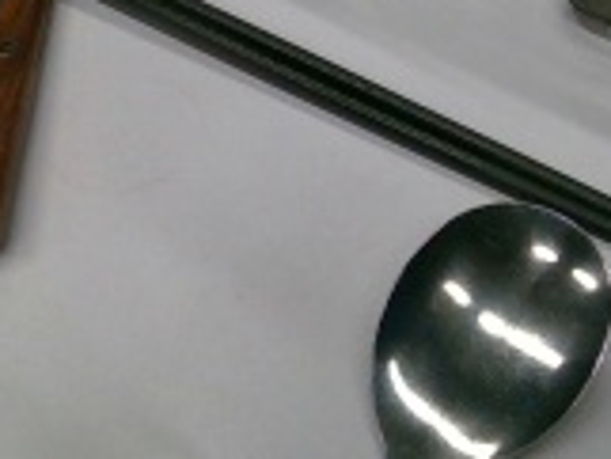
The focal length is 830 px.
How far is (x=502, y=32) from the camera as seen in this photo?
0.710ft

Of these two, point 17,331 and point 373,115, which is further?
point 373,115

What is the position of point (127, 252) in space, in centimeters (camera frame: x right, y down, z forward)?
(-3.9, 0.5, 17.5)

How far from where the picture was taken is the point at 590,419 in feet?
0.496

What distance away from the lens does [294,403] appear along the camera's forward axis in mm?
153

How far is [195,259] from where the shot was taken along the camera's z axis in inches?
6.81

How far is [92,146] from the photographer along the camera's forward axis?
194 mm

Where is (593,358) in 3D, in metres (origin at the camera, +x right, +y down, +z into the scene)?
(0.047, 0.021, 0.146)

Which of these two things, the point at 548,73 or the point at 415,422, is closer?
the point at 415,422

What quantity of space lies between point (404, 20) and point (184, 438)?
0.126m

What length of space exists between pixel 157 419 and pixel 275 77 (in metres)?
0.092

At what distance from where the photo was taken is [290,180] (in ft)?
0.612

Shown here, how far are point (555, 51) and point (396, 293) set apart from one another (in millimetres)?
90

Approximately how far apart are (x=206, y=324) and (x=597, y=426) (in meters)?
0.071

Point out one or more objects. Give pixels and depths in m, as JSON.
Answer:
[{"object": "spoon", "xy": [487, 339], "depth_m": 0.148}]

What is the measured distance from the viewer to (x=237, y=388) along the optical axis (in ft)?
0.507

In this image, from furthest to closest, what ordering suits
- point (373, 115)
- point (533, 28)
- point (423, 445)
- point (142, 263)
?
point (533, 28)
point (373, 115)
point (142, 263)
point (423, 445)

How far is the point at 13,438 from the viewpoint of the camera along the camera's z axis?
148mm
